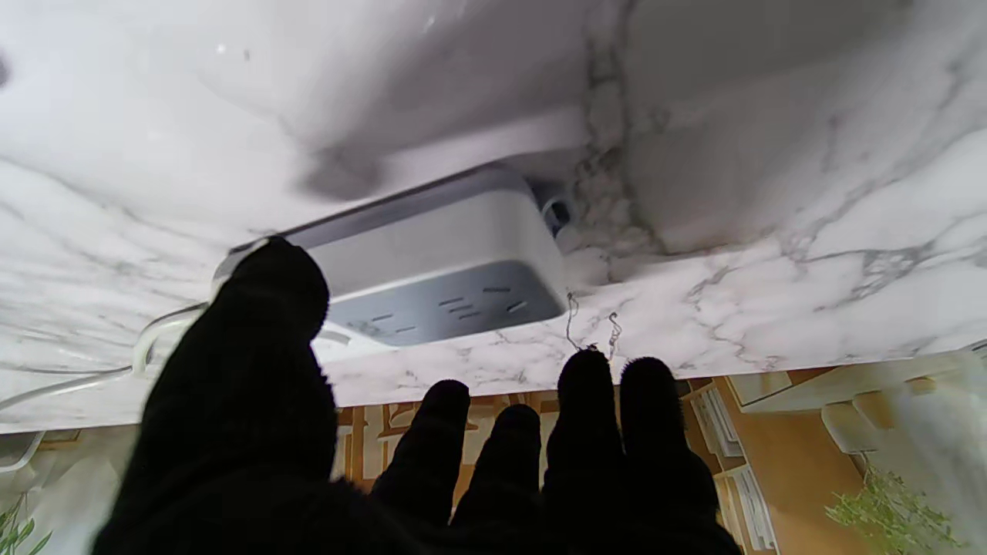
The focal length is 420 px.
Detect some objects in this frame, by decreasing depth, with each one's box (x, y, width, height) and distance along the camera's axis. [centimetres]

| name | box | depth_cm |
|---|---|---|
| white book | [702, 391, 41, 66] | 61.8 |
| wooden shelf | [717, 454, 30, 18] | 60.3 |
| white book | [736, 467, 40, 83] | 56.2 |
| green potted plant | [826, 462, 137, 93] | 54.9 |

